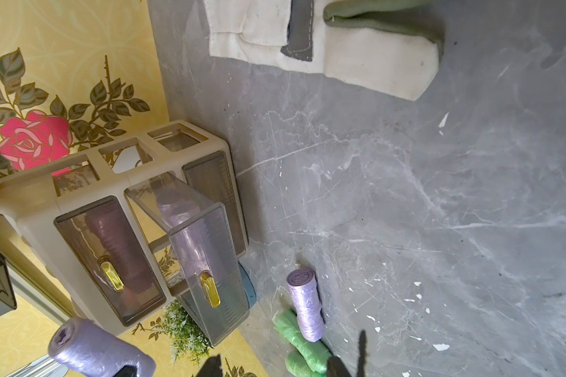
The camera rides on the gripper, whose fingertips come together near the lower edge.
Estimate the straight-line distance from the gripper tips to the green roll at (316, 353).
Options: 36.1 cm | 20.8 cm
36.1 cm
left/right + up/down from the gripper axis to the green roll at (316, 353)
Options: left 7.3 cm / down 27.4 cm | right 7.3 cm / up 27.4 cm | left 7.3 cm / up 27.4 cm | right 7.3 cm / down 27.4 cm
right 7.3 cm / down 27.4 cm
